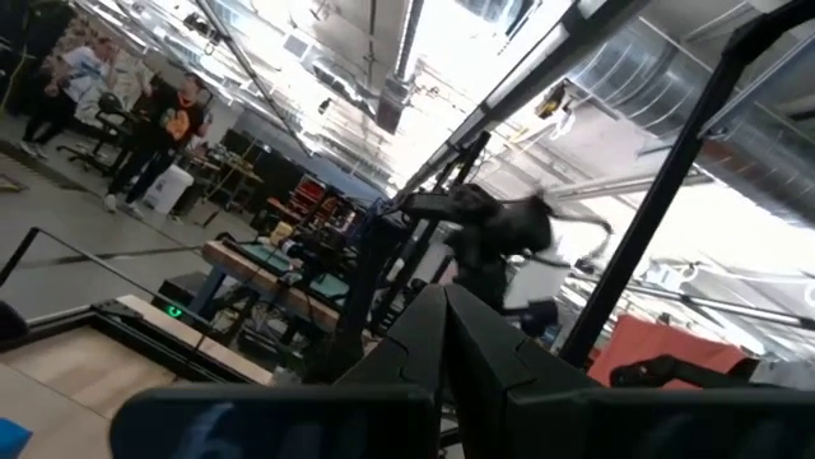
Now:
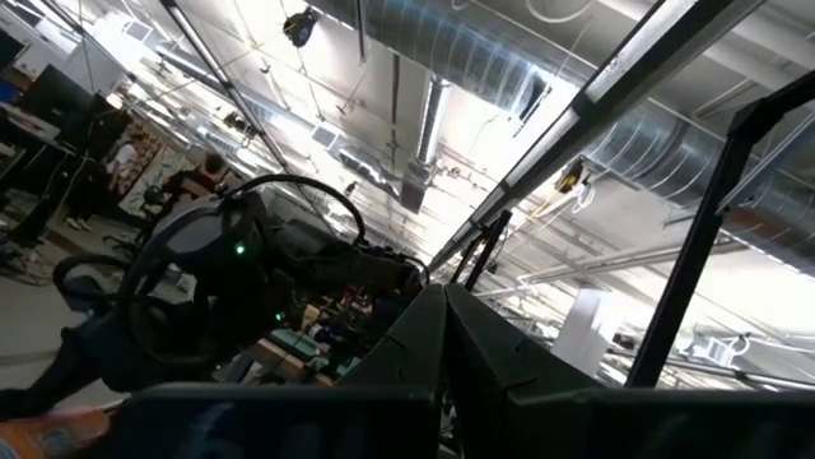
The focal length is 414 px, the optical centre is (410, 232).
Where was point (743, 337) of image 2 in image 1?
[692, 265]
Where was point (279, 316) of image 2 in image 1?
moved
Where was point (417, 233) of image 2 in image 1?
[392, 155]
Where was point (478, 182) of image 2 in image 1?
[457, 104]
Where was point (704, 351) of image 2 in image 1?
[657, 277]
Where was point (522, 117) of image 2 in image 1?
[509, 33]
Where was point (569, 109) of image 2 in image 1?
[559, 24]
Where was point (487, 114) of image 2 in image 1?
[471, 28]
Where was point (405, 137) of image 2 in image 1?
[383, 50]
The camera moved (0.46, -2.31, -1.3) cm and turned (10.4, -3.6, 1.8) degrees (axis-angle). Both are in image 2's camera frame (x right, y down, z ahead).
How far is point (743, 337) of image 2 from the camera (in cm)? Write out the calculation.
In image 1: (692, 265)
Lens distortion: small
Corrected for the turn = (692, 265) rotated by (-10.4, 3.6, -1.8) degrees = (744, 336)
Shift in x = 744 - 743 = 1 px, too small to triangulate
Depth by eye ≈ 389.6 cm
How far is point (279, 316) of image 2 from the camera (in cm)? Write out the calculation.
In image 1: it moved, so can't triangulate
Depth by eye ≈ 34.8 cm
